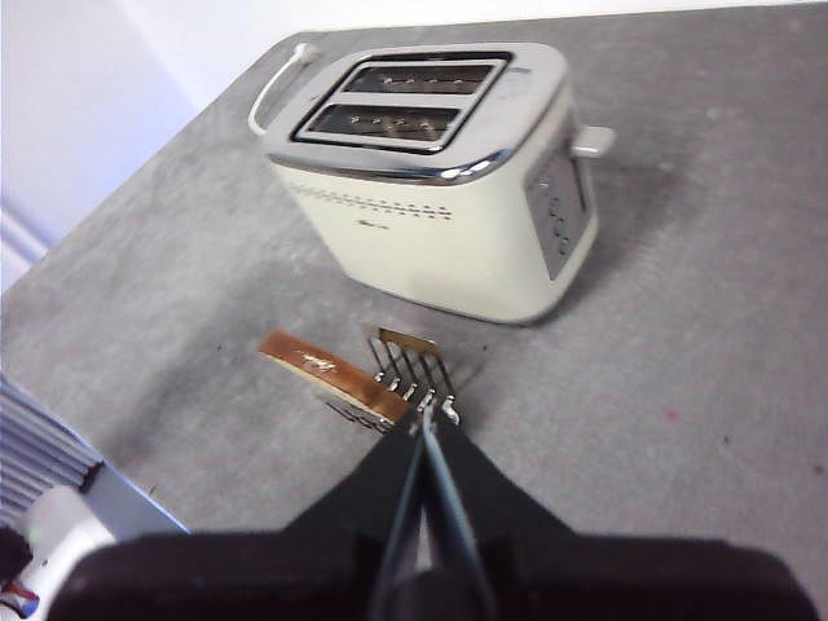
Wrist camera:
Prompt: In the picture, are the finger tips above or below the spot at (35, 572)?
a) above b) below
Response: a

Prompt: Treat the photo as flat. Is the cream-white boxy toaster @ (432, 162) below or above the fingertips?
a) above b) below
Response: a

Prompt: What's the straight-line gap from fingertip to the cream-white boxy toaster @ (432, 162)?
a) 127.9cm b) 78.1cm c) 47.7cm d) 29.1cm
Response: d

